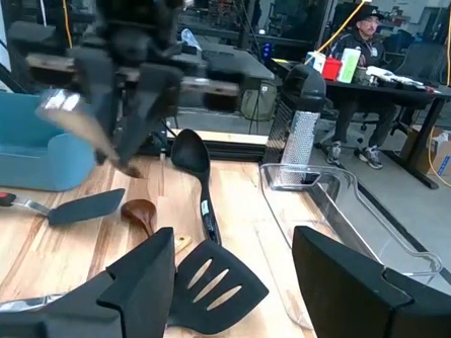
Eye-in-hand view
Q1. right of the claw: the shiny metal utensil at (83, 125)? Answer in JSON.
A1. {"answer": false}

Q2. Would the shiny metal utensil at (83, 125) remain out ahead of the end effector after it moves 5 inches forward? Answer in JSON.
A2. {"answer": false}

